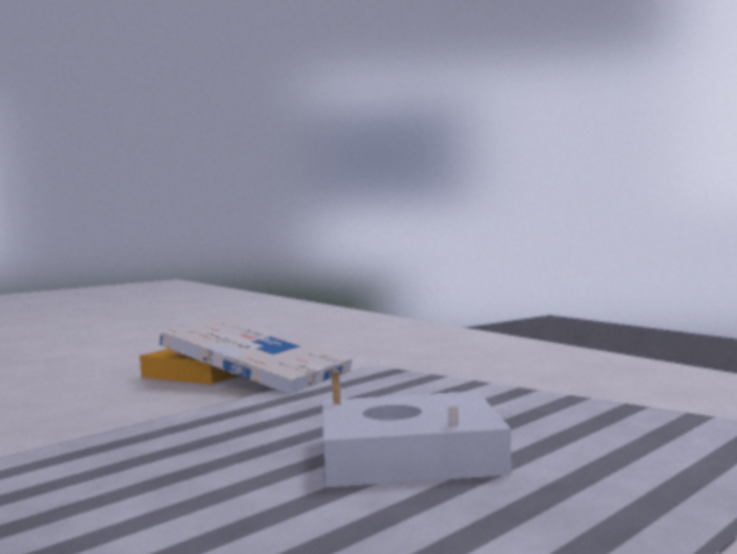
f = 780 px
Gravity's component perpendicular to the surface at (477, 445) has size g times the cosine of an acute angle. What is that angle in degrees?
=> 90
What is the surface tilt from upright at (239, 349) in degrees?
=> 77
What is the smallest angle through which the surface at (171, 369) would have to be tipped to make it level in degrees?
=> 90
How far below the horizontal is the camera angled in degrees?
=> 5
